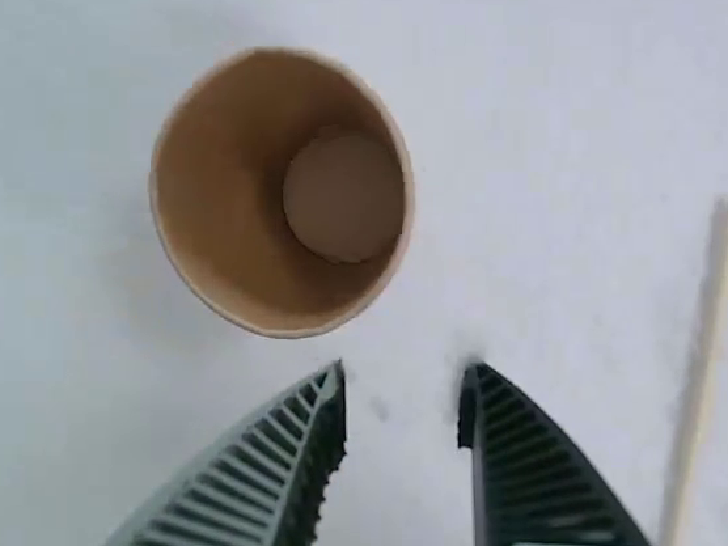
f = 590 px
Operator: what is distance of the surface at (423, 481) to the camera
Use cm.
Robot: 24.7
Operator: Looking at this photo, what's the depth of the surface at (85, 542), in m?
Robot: 0.281
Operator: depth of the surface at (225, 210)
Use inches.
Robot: 7.6
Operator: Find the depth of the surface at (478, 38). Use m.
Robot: 0.224
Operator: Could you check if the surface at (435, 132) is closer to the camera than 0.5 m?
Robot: yes
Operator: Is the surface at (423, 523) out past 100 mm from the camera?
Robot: yes
